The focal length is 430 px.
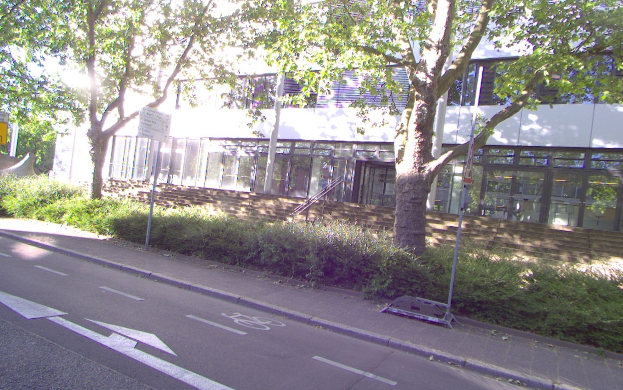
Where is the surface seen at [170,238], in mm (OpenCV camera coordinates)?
(-3632, 1078, 10905)

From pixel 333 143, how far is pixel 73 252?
1604 centimetres

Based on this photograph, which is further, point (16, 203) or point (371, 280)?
point (16, 203)

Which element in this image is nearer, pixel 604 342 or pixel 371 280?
pixel 604 342

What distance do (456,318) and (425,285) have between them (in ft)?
2.46

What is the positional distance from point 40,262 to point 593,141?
64.2 ft

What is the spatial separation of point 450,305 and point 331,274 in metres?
2.71

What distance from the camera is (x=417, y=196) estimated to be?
344 inches

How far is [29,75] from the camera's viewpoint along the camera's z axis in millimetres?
20390

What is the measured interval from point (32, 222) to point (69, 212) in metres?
1.91

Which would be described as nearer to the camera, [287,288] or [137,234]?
[287,288]

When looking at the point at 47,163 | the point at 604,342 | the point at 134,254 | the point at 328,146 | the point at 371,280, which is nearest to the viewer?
the point at 604,342

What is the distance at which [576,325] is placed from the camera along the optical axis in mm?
6928

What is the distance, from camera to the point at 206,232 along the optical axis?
10.8 meters

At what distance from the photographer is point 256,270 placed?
965cm

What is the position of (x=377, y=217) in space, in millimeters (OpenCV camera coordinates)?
(2452, 826, 16698)

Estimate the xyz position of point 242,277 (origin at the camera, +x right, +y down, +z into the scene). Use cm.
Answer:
(-151, 171, 926)

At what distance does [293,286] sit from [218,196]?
41.1ft

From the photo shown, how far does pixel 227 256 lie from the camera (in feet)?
33.8

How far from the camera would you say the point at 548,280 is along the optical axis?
8.16 m

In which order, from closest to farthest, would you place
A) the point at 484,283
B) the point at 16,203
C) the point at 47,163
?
the point at 484,283
the point at 16,203
the point at 47,163

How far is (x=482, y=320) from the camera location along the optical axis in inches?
296

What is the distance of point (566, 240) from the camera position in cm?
1415
